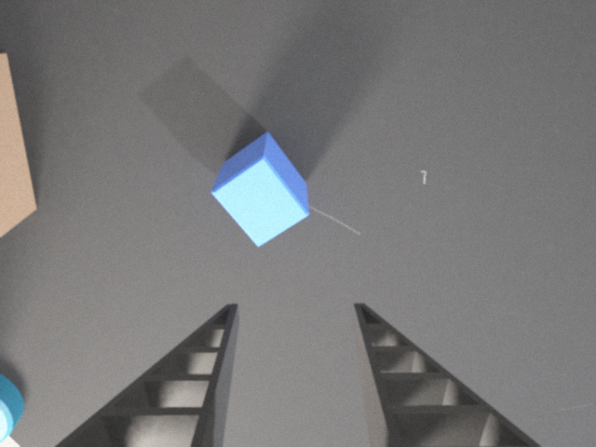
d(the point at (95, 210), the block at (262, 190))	13.4cm
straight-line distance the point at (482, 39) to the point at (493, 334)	23.1cm
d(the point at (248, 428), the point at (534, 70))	37.1cm
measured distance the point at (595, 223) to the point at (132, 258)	33.6cm
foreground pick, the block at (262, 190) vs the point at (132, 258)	The block at (262, 190)
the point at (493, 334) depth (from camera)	34.7cm
